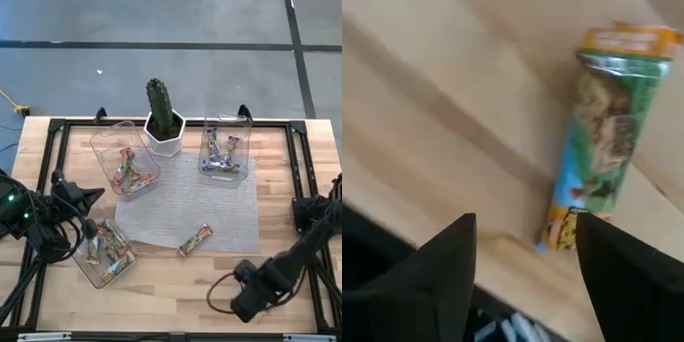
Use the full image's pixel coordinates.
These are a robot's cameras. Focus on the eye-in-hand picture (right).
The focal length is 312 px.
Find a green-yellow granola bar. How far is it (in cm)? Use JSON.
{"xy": [605, 143], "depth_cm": 14.4}
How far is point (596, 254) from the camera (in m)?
0.084
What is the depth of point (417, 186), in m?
0.183
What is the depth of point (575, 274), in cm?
21.2
